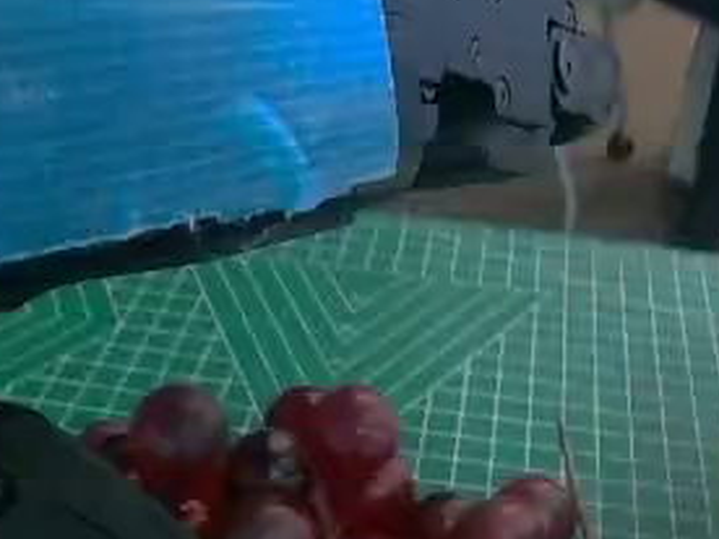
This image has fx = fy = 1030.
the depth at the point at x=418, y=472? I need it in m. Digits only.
0.282

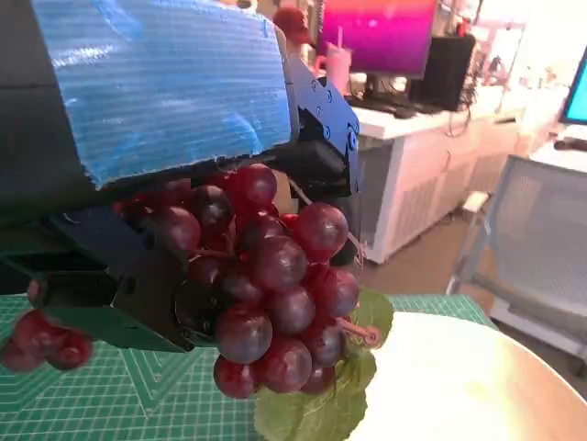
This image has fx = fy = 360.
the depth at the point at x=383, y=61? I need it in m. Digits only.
1.867

